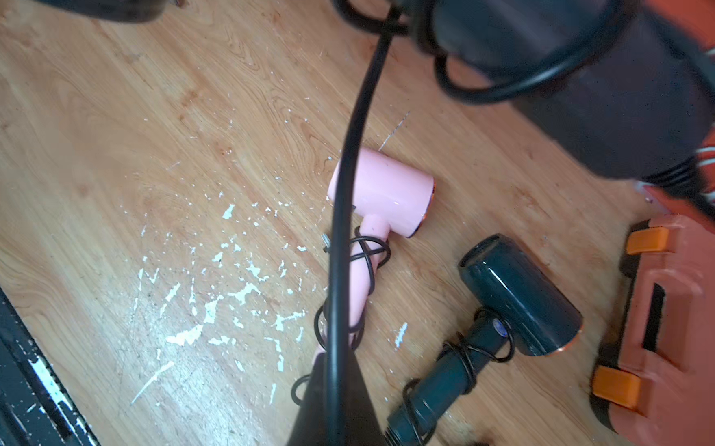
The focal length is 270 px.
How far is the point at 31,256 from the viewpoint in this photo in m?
0.281

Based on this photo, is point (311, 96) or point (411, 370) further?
point (311, 96)

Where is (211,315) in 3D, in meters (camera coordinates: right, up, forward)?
(-0.169, -0.099, 0.304)

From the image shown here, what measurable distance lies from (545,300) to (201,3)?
0.595 meters

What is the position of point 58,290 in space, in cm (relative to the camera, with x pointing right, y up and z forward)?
(-33.2, -7.0, 27.9)

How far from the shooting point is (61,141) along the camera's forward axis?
0.312 m

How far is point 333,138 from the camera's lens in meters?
0.382

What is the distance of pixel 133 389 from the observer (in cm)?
27.5

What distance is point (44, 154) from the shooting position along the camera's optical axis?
1.000 ft

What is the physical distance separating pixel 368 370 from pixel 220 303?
186 millimetres

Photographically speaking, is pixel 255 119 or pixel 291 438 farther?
pixel 255 119

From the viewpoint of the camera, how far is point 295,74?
1.292 feet

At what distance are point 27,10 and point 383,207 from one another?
564 mm

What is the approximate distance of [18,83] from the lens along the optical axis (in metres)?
0.316

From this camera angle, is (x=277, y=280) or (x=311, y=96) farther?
(x=311, y=96)

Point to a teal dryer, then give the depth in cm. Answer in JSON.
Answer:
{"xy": [519, 295], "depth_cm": 30.8}

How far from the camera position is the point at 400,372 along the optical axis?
0.331 metres

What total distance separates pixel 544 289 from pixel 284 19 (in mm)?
493

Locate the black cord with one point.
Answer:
[339,227]
